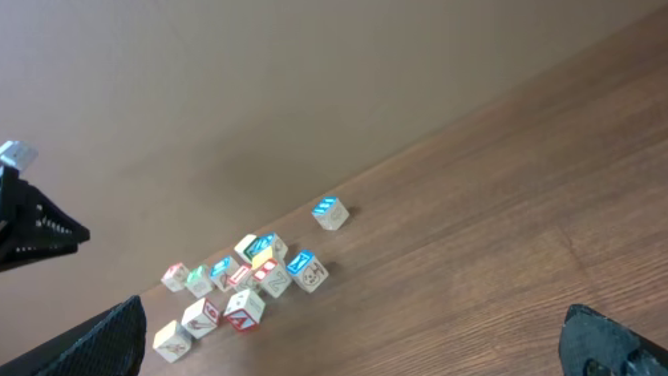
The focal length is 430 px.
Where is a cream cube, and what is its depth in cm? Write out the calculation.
Location: (243, 312)
Endpoints: (236, 328), (254, 292)
Apparent size = √((254 − 236)² + (328 − 292)²) = 40 px
Actual size ≈ 4.2 cm
Distance = focal length × actual size ÷ apparent size = 430 × 4.2 ÷ 40 = 45.1 cm
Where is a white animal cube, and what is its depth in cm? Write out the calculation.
Location: (173, 339)
Endpoints: (160, 354), (184, 329)
Apparent size = √((184 − 160)² + (354 − 329)²) = 35 px
Actual size ≈ 3.9 cm
Distance = focal length × actual size ÷ apparent size = 430 × 3.9 ÷ 35 = 47.9 cm
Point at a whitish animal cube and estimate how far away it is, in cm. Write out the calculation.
Location: (306, 267)
Endpoints: (295, 259), (319, 283)
Apparent size = √((319 − 295)² + (283 − 259)²) = 34 px
Actual size ≈ 3.7 cm
Distance = focal length × actual size ÷ apparent size = 430 × 3.7 ÷ 34 = 46.8 cm
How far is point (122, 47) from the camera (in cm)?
57.7
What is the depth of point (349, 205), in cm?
58.3
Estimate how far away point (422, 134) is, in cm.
62.6
